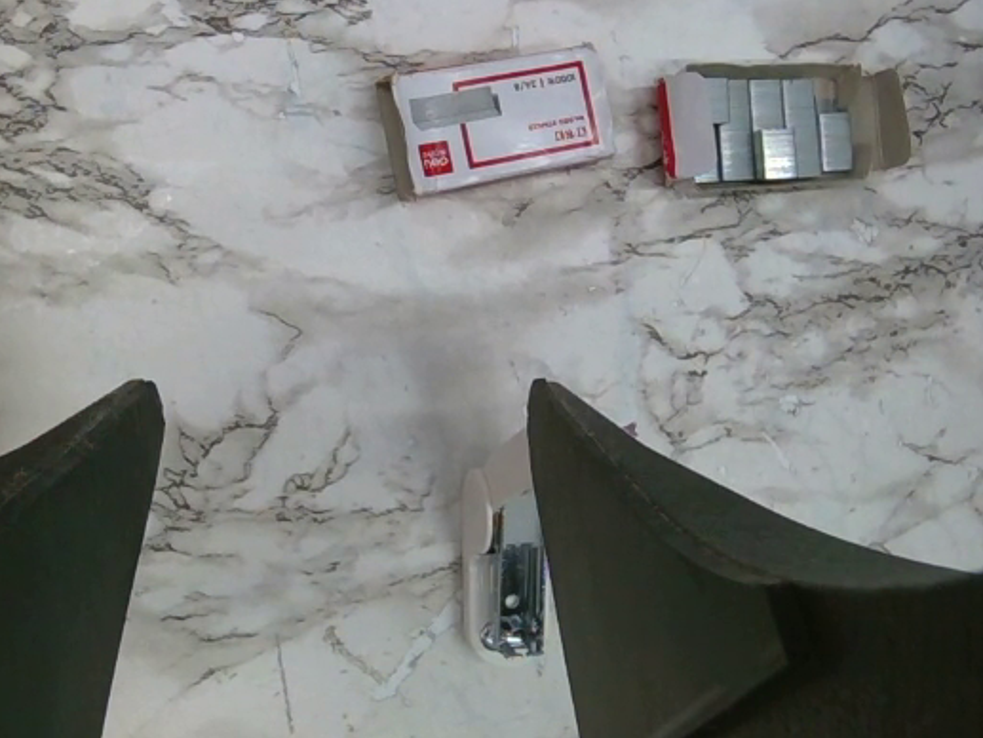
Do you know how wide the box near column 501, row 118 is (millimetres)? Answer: Approx. 35 millimetres.
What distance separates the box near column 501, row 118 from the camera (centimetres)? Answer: Approx. 25.4 centimetres.
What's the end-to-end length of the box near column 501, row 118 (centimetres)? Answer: Approx. 7.0 centimetres.
